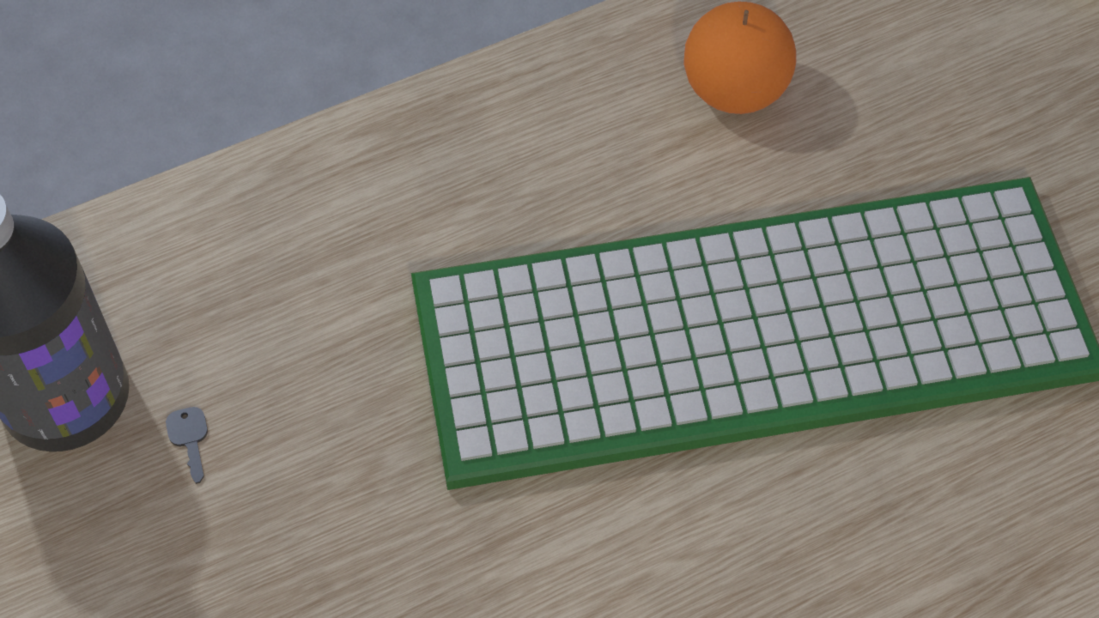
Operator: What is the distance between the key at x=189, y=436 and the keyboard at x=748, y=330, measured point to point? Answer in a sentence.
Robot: It comes to 303 mm.
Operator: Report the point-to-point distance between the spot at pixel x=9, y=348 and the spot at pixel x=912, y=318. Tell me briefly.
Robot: Close to 466 mm.
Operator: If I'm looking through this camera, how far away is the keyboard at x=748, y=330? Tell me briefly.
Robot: Somewhere near 926 mm.
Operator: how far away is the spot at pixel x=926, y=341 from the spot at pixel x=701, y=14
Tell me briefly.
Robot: 268 mm or so.
